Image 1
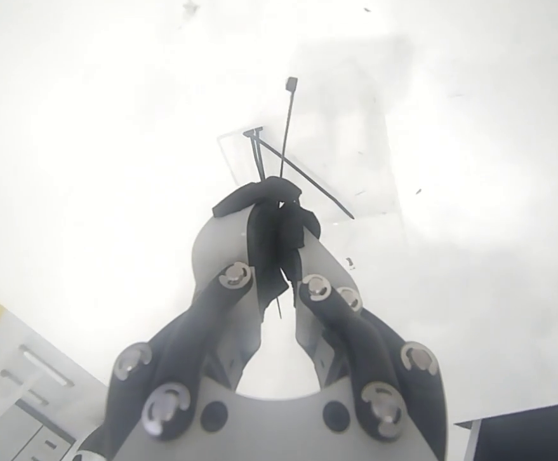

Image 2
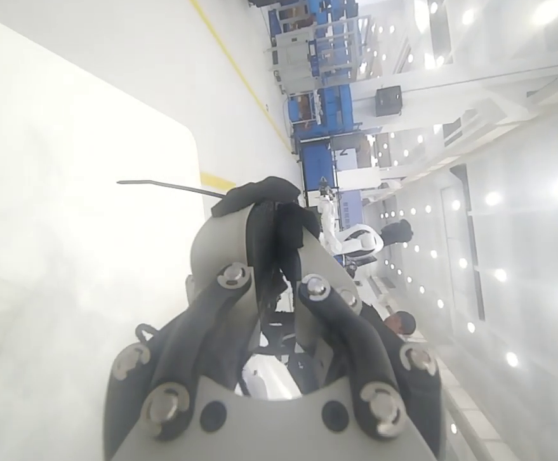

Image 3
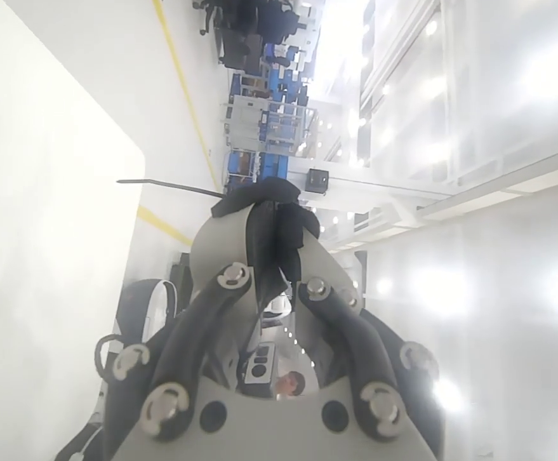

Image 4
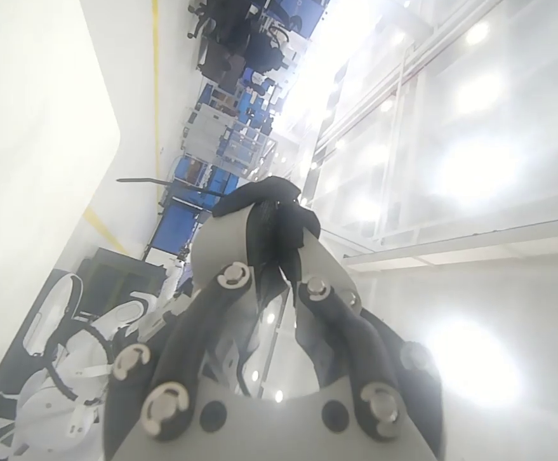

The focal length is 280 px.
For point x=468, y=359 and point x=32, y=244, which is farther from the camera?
point x=468, y=359

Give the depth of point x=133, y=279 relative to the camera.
310.0 cm

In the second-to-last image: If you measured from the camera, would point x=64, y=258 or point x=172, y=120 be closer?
point x=64, y=258

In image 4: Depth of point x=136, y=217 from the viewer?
463.1 cm

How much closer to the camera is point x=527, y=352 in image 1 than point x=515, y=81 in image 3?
535.5 cm

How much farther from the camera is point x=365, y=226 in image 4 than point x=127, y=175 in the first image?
840.8 cm

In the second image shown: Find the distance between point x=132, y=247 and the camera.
47.5 cm

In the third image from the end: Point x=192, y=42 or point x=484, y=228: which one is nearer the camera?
point x=192, y=42

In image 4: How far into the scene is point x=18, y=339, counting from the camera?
169.4 cm

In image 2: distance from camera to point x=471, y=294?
700.7 cm

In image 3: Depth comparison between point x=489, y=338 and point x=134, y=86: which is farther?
point x=489, y=338

